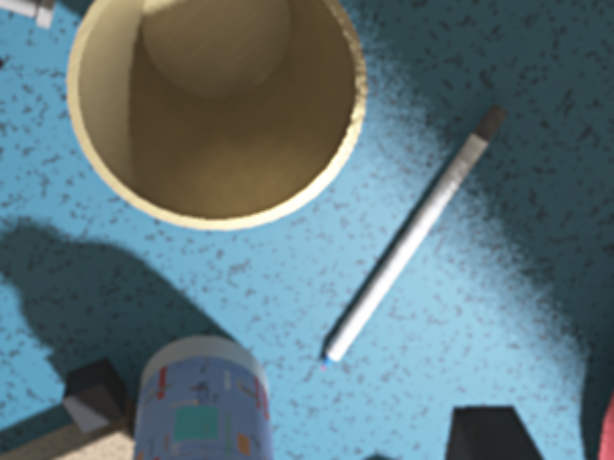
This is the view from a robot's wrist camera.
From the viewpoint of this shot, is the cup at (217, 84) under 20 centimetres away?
no
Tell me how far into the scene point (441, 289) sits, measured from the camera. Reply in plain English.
Somewhere near 38.5 centimetres.
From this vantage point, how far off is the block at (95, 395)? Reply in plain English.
It's about 37.0 centimetres away.
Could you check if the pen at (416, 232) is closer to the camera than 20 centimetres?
no
